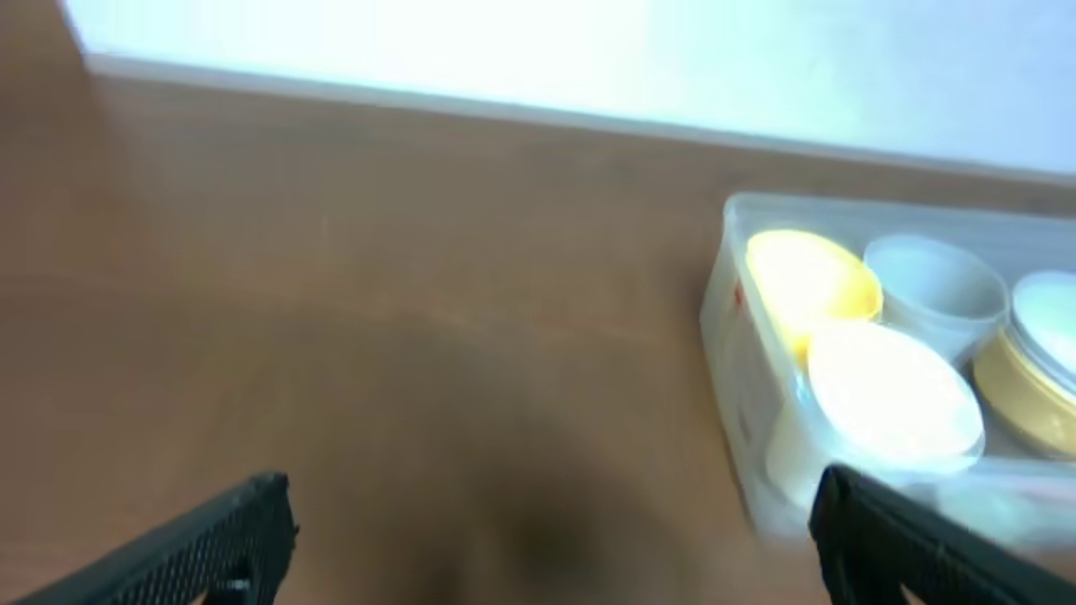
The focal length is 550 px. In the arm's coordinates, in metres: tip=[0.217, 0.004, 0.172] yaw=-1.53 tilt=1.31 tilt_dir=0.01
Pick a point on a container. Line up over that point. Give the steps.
Container: at (1014, 479)
Spot straight below the gripper: below the image
Error right in the image ≈ 0.200 m
Error up in the image ≈ 0.070 m
Image right, in the arm's axes = (cos(yaw), sin(yaw)) = (cos(-1.53), sin(-1.53)) = (0.041, -0.999)
Image up, in the arm's axes = (-sin(yaw), cos(yaw)) = (0.999, 0.041)
Move = error right · image right + error up · image up = 0.200 · (0.041, -0.999) + 0.070 · (0.999, 0.041) = (0.078, -0.197) m
Target = tip + move = (0.217, 0.004) + (0.078, -0.197) = (0.295, -0.193) m
Length of the move = √(0.078² + (-0.197)²) = 0.212 m
Lined up before the move (within 0.02 m)? 0.212 ≥ 0.02, so no
